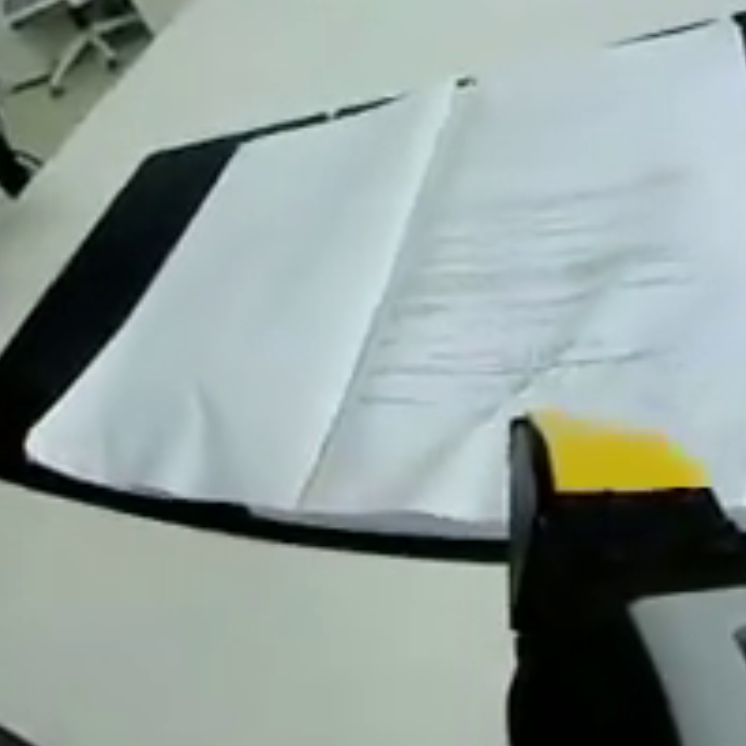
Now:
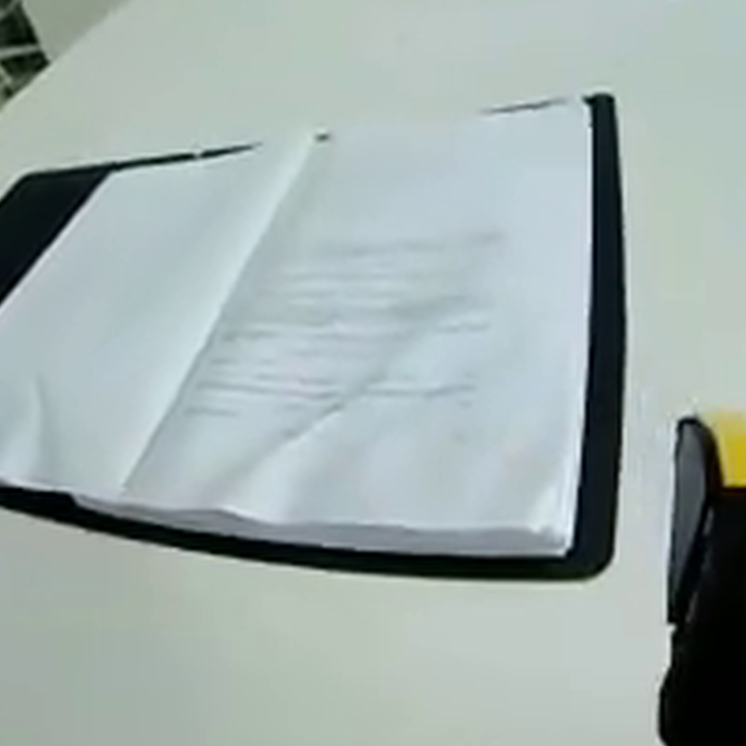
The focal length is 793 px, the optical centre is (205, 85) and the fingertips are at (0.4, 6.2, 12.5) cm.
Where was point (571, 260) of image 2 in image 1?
out of view
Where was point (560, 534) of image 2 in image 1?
out of view
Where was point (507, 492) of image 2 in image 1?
[721, 462]
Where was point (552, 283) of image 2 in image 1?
[737, 222]
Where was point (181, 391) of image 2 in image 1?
[353, 380]
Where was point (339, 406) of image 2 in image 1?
[527, 382]
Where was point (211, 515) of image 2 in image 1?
[402, 516]
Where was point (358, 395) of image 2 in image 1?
[546, 368]
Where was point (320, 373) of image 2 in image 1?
[502, 346]
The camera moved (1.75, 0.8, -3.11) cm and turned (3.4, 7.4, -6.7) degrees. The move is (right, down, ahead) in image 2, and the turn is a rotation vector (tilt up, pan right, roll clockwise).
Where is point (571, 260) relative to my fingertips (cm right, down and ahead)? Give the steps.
Match in image 1: out of view, so can't triangulate
Estimated depth ≈ 33.2 cm
Right of the camera ≈ 16.9 cm
Down from the camera ≈ 8.1 cm
From the fingertips = (right, down, depth) - fingertips = (16.9, 8.1, 33.2) - (0.4, 6.2, 12.5) = (16.5, 1.9, 20.7) cm
Would closing now pinch that exact spot? no
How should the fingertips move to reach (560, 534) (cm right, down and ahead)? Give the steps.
Match in image 1: out of view, so can't triangulate
Estimated depth ≈ 21.2 cm
Right of the camera ≈ 11.7 cm
Down from the camera ≈ 14.8 cm
From the fingertips = (right, down, depth) - fingertips = (11.7, 14.8, 21.2) - (0.4, 6.2, 12.5) = (11.3, 8.6, 8.7) cm
Would closing now pinch that exact spot? no
